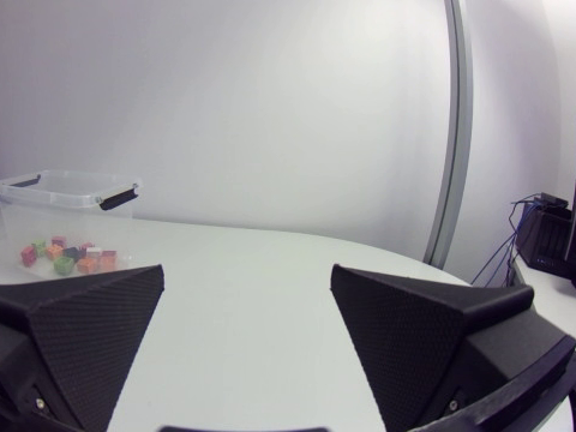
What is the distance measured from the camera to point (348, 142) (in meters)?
0.795

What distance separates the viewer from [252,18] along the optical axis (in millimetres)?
639

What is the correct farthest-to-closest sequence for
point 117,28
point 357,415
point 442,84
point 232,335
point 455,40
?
point 442,84, point 117,28, point 455,40, point 232,335, point 357,415

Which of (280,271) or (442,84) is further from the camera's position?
(442,84)

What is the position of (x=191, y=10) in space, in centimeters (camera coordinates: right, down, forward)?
(-26.3, -60.7, 59.8)

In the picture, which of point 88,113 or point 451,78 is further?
point 88,113

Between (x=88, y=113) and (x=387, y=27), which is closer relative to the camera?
(x=88, y=113)

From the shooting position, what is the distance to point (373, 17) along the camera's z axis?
68.8cm

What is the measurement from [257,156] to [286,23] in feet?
1.374

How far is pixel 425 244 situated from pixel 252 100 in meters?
0.791

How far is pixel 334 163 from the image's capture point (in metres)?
0.807

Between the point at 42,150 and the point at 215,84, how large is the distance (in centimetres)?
64.9

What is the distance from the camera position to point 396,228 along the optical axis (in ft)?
2.969

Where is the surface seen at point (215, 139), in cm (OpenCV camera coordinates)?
(-20.2, -21.6, 73.1)

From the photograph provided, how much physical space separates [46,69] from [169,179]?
0.631 m

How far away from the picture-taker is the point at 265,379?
0.284m

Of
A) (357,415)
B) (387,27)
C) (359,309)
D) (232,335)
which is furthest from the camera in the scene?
(387,27)

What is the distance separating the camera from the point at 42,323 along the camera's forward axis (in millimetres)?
34

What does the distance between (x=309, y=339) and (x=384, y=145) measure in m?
0.660

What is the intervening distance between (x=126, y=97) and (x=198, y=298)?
0.624 metres

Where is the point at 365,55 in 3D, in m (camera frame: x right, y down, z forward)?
(0.258, -0.491, 0.724)

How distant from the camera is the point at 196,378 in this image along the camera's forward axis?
26.4 cm

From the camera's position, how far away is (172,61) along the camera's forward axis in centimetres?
64.0
